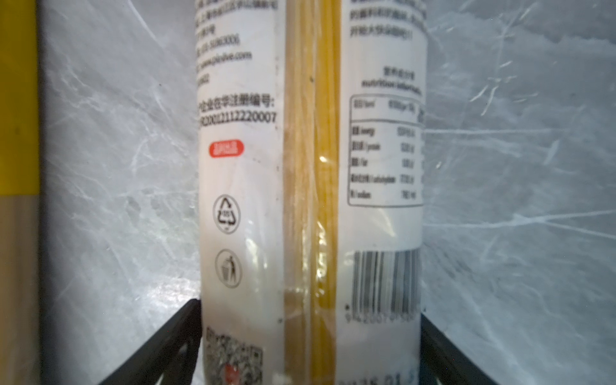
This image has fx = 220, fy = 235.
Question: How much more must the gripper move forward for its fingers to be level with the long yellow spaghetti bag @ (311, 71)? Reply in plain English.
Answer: Something like 0.9 cm.

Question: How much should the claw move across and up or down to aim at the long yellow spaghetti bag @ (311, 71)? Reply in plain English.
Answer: The offset is 0.2 cm right and 8.8 cm up.

